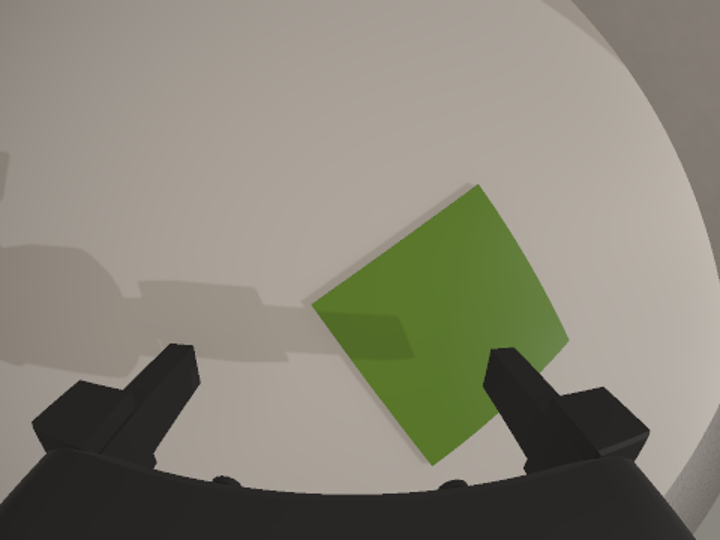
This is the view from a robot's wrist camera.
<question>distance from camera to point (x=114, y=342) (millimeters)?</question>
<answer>Somewhere near 117mm.</answer>
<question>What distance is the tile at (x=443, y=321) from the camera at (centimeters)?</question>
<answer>Roughly 13.6cm.</answer>
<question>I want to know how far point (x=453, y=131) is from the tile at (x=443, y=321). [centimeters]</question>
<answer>Best guess: 9.1cm.</answer>
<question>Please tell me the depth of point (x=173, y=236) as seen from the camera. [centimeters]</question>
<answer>About 12.5cm from the camera.</answer>
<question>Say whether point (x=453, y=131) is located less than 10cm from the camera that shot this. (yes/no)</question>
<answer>no</answer>
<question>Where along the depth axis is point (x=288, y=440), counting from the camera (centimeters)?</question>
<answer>Roughly 12.6cm.</answer>
